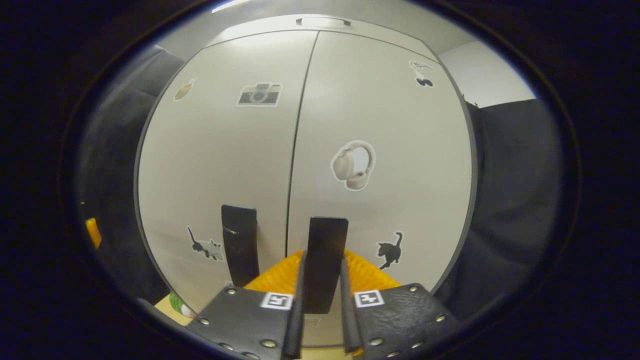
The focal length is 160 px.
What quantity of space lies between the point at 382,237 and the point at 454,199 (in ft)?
0.407

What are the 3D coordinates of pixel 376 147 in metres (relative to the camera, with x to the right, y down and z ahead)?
(0.058, -0.043, 0.154)

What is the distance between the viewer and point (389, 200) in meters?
0.156

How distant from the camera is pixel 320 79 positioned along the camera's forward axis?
0.150 m

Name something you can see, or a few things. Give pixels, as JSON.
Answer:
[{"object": "pale shoe cabinet", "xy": [299, 29]}]

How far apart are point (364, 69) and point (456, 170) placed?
0.652 ft

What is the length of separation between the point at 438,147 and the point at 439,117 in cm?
5.6

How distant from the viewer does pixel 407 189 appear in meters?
0.157

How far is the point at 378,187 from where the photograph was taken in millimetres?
155

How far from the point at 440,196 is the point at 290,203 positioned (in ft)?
0.594

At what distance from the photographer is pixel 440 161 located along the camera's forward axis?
161mm

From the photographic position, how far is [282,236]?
0.149m

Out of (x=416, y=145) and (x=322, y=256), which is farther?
(x=416, y=145)

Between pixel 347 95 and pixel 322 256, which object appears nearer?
pixel 322 256

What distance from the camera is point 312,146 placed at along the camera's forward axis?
0.150 metres

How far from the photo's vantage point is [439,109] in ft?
0.530

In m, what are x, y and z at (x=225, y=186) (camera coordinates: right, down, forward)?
(-0.099, 0.003, 0.145)
